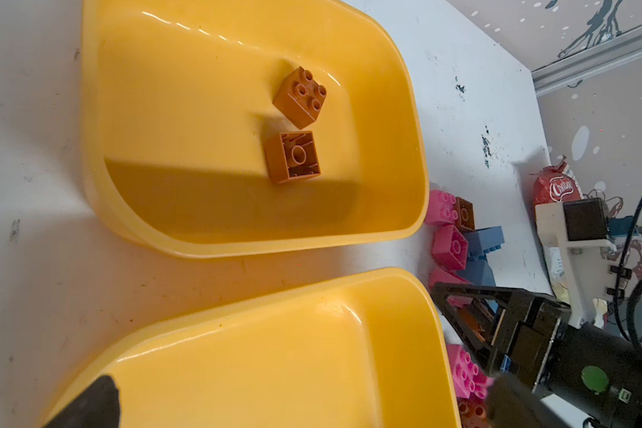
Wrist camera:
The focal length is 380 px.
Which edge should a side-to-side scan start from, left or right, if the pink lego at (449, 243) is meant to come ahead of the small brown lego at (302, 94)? Right
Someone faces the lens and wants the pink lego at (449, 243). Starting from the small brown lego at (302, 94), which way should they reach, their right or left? Left
